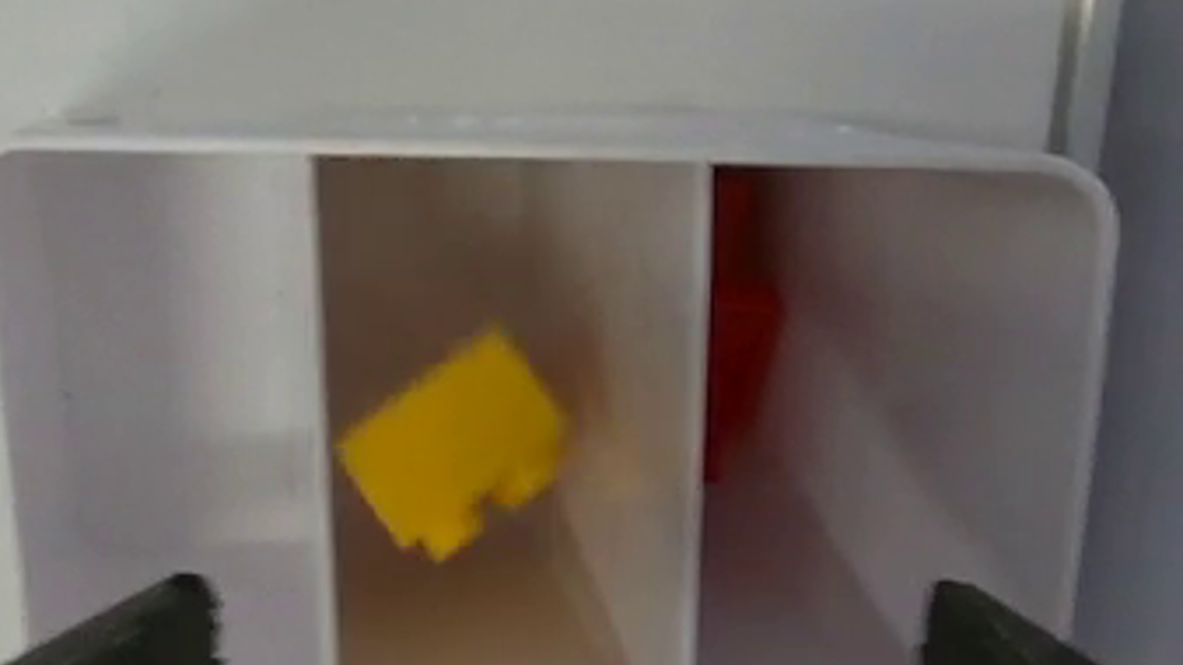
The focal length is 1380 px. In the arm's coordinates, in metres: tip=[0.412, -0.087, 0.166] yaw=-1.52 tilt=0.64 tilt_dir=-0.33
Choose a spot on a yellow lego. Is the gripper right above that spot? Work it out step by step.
Yellow lego: pixel (470, 432)
Spot straight below the gripper: (456, 424)
Error right in the image ≈ 0.002 m
Error up in the image ≈ -0.002 m
Image right, in the arm's axes = (cos(yaw), sin(yaw)) = (cos(-1.52), sin(-1.52)) = (0.051, -0.999)
Image up, in the arm's axes = (-sin(yaw), cos(yaw)) = (0.999, 0.051)
Move = error right × image right + error up × image up = 0.002 × (0.051, -0.999) + (-0.002) × (0.999, 0.051) = (-0.002, -0.002) m
Target = tip + move = (0.412, -0.087) + (-0.002, -0.002) = (0.410, -0.089) m
Distance to move = √((-0.002)² + (-0.002)²) = 0.003 m
Lined up (within 0.02 m)? 0.003 < 0.02, so yes
